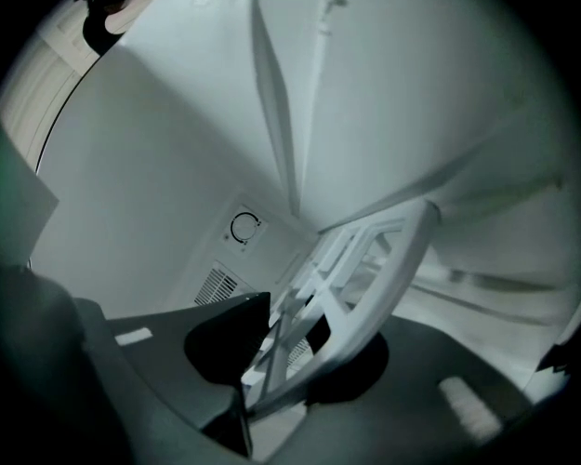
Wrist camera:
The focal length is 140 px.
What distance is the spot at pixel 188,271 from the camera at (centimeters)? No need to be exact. 20 cm
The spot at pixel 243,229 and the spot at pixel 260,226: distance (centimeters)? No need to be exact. 3 cm
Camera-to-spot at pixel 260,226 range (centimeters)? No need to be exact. 20 cm
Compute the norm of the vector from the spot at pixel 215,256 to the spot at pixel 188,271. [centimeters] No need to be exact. 6 cm
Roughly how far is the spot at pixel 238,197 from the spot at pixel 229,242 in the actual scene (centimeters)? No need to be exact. 7 cm
